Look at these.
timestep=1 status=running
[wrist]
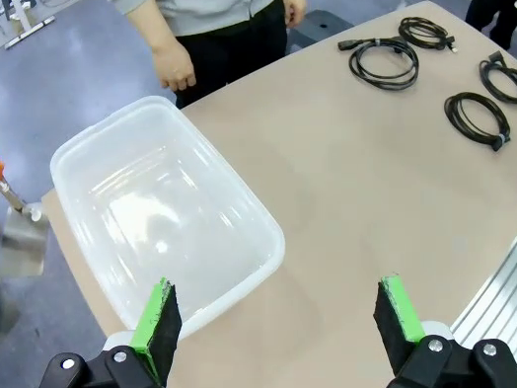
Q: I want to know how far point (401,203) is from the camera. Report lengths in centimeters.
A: 56.3 cm.
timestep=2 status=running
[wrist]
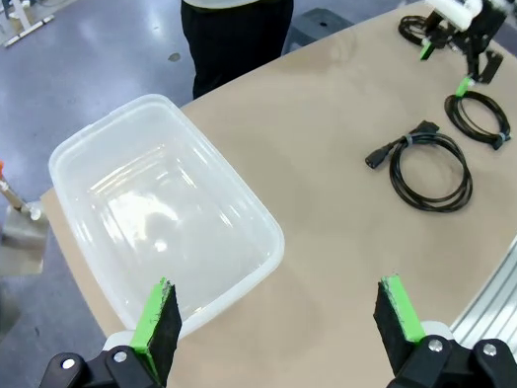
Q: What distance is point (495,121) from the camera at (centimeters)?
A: 66.5 cm.
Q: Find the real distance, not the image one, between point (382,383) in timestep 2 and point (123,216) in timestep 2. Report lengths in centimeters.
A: 45.4 cm.
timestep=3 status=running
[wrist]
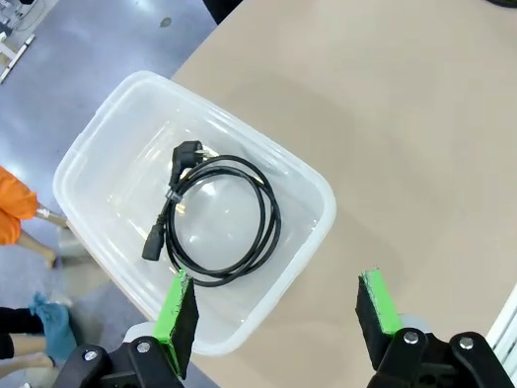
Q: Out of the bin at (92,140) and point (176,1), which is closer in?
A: The bin at (92,140).
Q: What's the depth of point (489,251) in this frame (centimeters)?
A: 36.5 cm.
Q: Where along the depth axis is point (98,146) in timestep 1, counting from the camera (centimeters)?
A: 51.5 cm.
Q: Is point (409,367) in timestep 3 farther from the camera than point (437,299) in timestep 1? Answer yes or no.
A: No.
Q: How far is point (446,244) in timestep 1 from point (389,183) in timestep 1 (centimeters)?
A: 14.1 cm.
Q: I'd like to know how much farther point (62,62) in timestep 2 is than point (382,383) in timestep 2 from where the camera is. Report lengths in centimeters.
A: 172.8 cm.
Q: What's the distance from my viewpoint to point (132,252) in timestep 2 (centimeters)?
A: 50.9 cm.
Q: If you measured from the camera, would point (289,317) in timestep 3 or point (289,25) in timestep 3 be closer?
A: Point (289,317) in timestep 3.
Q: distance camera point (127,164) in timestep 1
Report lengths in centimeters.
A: 57.5 cm.
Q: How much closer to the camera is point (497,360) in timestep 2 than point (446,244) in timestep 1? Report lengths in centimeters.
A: 44.1 cm.
